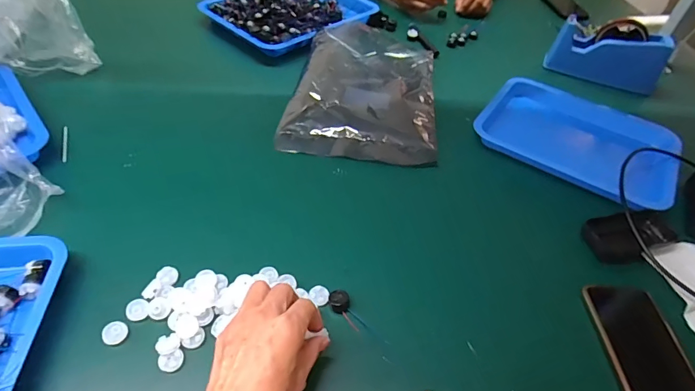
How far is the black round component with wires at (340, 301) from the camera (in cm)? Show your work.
Opposite edges: (339, 289), (339, 314)
True size ~ 2.5 cm
Size in the image = 314 - 289 = 25 px
Focal length ~ 400 px
Distance from the camera = focal length * true size / size in the image = 400 * 2.5 / 25 = 40.0 cm
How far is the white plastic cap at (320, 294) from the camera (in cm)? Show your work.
Opposite edges: (318, 285), (318, 307)
True size ~ 2.3 cm
Size in the image = 307 - 285 = 22 px
Distance from the camera = focal length * true size / size in the image = 400 * 2.3 / 22 = 41.8 cm
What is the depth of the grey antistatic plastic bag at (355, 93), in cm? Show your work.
Opposite edges: (274, 135), (436, 134)
True size ~ 28.1 cm
Size in the image = sqrt((436 - 274)**2 + (135 - 134)**2) = 162 px
Distance from the camera = focal length * true size / size in the image = 400 * 28.1 / 162 = 69.4 cm
